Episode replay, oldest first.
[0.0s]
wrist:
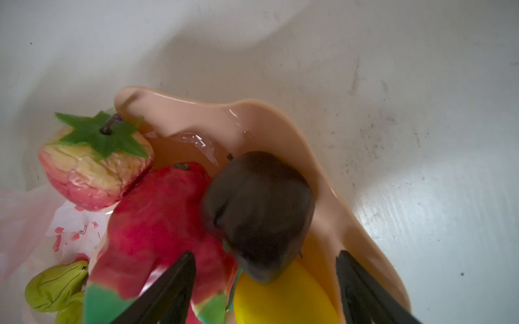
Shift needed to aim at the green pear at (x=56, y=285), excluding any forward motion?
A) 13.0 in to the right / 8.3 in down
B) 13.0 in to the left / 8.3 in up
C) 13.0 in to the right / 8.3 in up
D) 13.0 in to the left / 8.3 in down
D
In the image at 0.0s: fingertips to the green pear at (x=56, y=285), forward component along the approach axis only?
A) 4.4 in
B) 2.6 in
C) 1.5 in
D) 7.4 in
A
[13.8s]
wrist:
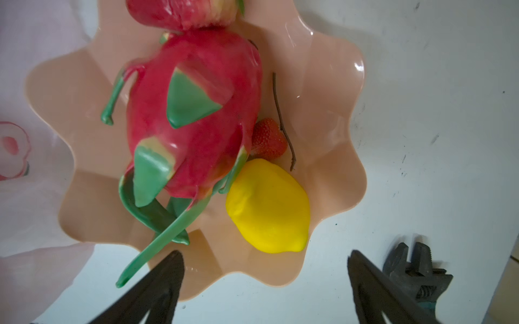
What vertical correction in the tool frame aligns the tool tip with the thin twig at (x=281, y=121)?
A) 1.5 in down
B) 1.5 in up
B
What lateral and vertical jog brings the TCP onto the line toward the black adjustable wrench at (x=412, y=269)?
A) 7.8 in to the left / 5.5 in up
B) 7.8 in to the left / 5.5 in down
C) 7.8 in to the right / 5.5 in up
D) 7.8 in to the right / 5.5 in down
D
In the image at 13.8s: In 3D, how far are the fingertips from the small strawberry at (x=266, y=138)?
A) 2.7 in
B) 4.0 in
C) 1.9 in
B
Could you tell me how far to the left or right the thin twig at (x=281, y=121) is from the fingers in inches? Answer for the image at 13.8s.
0.7 in to the right
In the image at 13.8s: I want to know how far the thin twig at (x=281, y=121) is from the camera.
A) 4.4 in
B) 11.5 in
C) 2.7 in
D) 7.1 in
D
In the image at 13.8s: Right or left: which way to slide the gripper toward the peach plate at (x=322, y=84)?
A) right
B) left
A
